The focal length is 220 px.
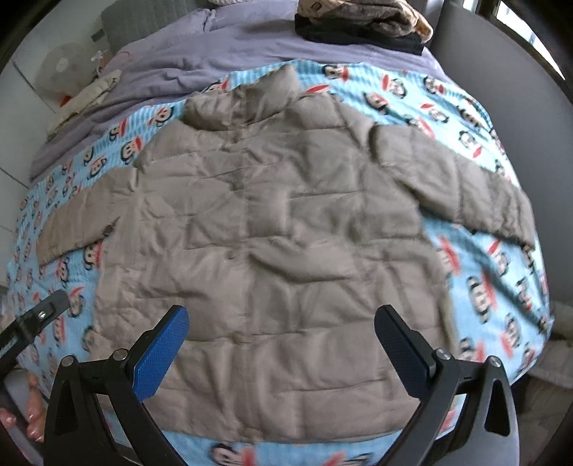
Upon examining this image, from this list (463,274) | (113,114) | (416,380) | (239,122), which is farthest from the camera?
(113,114)

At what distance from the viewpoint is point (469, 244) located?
10.40 inches

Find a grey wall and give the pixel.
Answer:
[501,53]

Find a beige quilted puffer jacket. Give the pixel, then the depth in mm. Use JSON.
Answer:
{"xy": [271, 229], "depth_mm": 271}

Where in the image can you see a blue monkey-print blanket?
[494,272]

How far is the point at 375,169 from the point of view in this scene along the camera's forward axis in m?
0.283

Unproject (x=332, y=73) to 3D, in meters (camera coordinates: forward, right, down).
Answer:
(0.379, 0.117, -0.389)

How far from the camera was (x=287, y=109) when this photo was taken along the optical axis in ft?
1.051

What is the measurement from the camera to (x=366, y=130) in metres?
0.308

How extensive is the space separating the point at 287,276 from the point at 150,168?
0.309 m

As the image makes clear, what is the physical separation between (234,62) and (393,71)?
430 millimetres

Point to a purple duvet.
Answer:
(201, 60)

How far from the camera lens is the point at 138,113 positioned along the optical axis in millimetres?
402

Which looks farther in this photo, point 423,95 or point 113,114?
point 113,114

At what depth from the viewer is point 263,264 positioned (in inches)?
10.08

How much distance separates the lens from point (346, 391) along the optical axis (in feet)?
0.618

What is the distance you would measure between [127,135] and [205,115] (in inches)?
10.78

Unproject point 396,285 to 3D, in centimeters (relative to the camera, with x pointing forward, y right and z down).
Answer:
(23.5, 13.8, 4.9)

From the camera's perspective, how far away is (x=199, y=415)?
19.1 centimetres

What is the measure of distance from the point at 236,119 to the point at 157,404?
1.486ft

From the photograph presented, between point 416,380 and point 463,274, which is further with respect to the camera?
point 463,274
